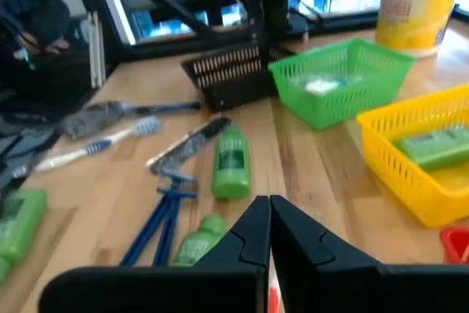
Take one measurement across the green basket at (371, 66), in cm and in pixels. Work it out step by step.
Physical size ≈ 16.2 cm
Edge pixels: (282, 101), (405, 55)
Size in pixels = √((405 − 282)² + (101 − 55)²) = 131 px
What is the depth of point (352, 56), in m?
0.428
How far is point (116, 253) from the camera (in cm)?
25.0
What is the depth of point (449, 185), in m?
0.260
